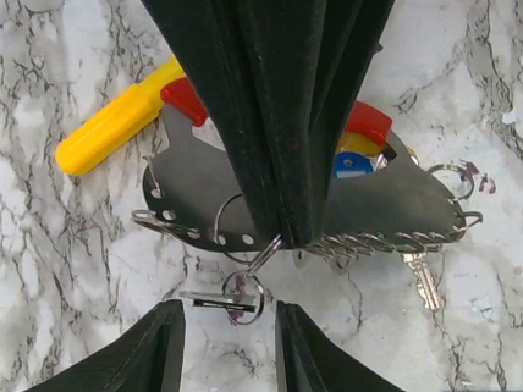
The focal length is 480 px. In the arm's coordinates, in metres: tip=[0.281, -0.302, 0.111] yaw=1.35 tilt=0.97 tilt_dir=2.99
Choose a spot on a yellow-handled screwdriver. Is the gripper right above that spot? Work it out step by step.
Yellow-handled screwdriver: at (137, 108)
Going straight down, the gripper lands at: (255, 309)
Error right in the image ~ -0.055 m
Error up in the image ~ 0.098 m
Image right, in the arm's axes = (cos(yaw), sin(yaw)) = (cos(1.35), sin(1.35)) = (0.219, 0.976)
Image up, in the arm's axes = (-sin(yaw), cos(yaw)) = (-0.976, 0.219)
Move = error right * image right + error up * image up = -0.055 * (0.219, 0.976) + 0.098 * (-0.976, 0.219) = (-0.108, -0.032) m
Goal = tip + move = (0.281, -0.302) + (-0.108, -0.032) = (0.173, -0.334) m
Distance to move = sqrt((-0.108)**2 + (-0.032)**2) = 0.113 m
Lined up (within 0.02 m)? 0.113 >= 0.02, so no
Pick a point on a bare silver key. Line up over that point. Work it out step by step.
Bare silver key: at (419, 268)
Going straight down, the gripper lands at: (255, 309)
Error right in the image ~ 0.082 m
Error up in the image ~ 0.020 m
Image right, in the arm's axes = (cos(yaw), sin(yaw)) = (cos(1.35), sin(1.35)) = (0.219, 0.976)
Image up, in the arm's axes = (-sin(yaw), cos(yaw)) = (-0.976, 0.219)
Move = error right * image right + error up * image up = 0.082 * (0.219, 0.976) + 0.020 * (-0.976, 0.219) = (-0.002, 0.084) m
Goal = tip + move = (0.281, -0.302) + (-0.002, 0.084) = (0.279, -0.218) m
Distance to move = sqrt((-0.002)**2 + 0.084**2) = 0.084 m
Lined up before the move (within 0.02 m)? 0.084 >= 0.02, so no
